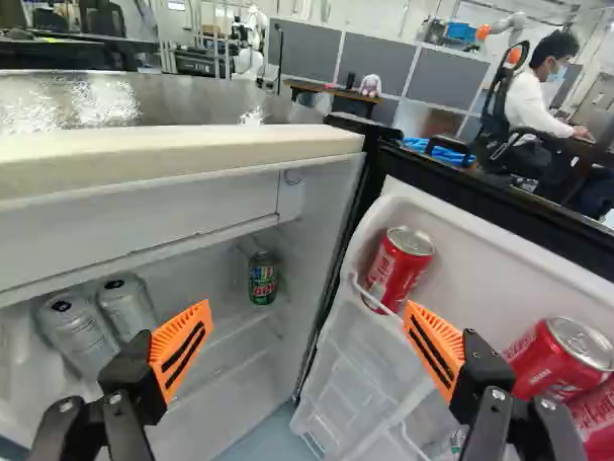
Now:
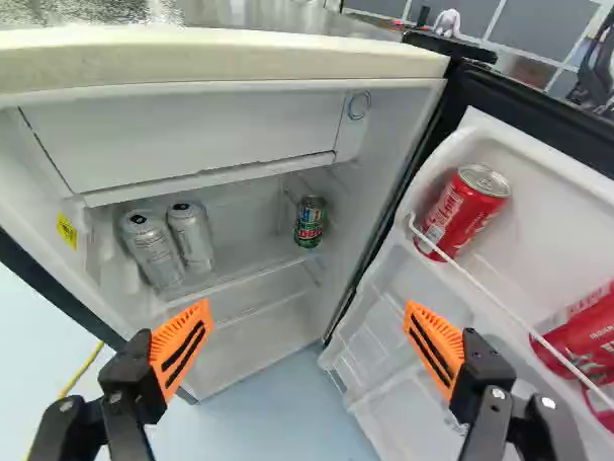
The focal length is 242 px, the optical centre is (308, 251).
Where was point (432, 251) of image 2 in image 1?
[377, 307]
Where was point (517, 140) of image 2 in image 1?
[431, 204]
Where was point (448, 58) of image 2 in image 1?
[363, 136]
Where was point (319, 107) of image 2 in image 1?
[255, 179]
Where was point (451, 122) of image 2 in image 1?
[375, 187]
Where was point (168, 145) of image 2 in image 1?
[89, 233]
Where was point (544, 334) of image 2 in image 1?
hidden
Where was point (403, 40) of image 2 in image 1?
[324, 121]
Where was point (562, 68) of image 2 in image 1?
[469, 115]
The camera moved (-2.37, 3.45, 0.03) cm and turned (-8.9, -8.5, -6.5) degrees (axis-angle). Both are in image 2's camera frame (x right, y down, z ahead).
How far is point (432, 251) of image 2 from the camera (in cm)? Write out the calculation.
In image 1: (377, 307)
Lens distortion: small
With the camera's turn undone = (377, 307) rotated by (8.9, 8.5, 6.5) degrees = (410, 280)
Disparity in y = 280 - 251 = 29 px
Pixels from centre = 280 - 251 = 29 px
Depth = (focal length · move down - pixels from centre · move ahead) / disparity = (242 · 3.45 - 29 · 0.03) / 29 = (834.9 - 0.87) / 29 = 834.03 / 29 = 28.8 cm
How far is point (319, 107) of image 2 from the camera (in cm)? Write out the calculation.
In image 1: (255, 179)
Lens distortion: small
With the camera's turn undone = (255, 179) rotated by (8.9, 8.5, 6.5) degrees = (301, 134)
Disparity in y = 134 - 107 = 27 px
Pixels from centre = 134 - 251 = -117 px
Depth = (focal length · move down - pixels from centre · move ahead) / disparity = (242 · 3.45 - (-117) · 0.03) / 27 = (834.9 - (-3.51)) / 27 = 838.41 / 27 = 31.1 cm
